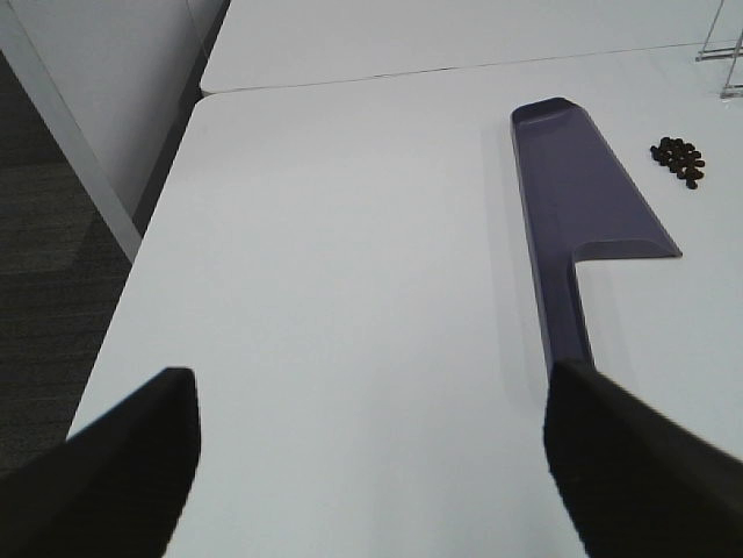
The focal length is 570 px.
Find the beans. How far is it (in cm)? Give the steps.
Position in the image: (678, 159)
Edges: (659, 141), (703, 177)
Span in the image = sqrt((703 - 659)^2 + (177 - 141)^2) = 57 px
Actual span ≈ 5.5 cm
Depth = focal length * actual span / span in the image = 570 * 5.5 / 57 = 55.0 cm
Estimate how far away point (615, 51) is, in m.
0.666
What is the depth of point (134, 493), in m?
0.091
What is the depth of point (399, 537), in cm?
33.2
